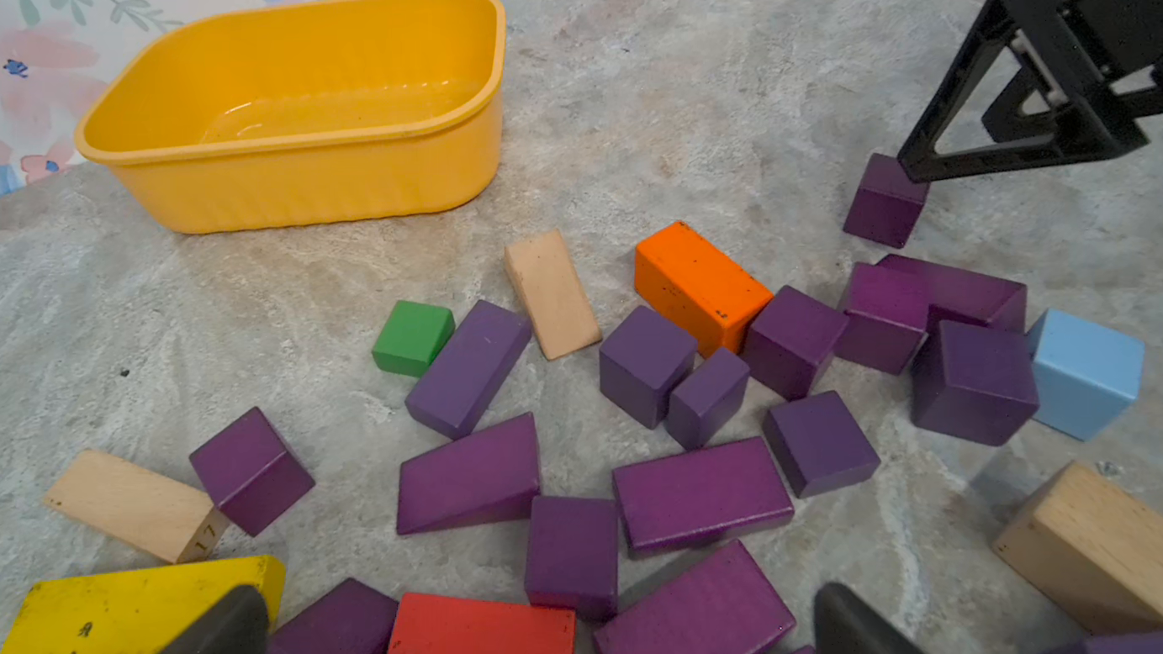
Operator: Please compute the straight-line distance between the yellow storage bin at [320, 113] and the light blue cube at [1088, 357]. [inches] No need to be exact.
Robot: approximately 18in
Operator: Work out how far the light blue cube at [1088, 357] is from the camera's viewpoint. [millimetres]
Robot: approximately 207mm
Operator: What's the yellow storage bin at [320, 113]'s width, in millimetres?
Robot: approximately 234mm
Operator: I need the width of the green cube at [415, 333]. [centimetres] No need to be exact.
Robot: approximately 3cm
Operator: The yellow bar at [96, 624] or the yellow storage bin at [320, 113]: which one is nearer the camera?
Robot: the yellow bar
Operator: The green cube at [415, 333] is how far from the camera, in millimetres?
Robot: approximately 266mm
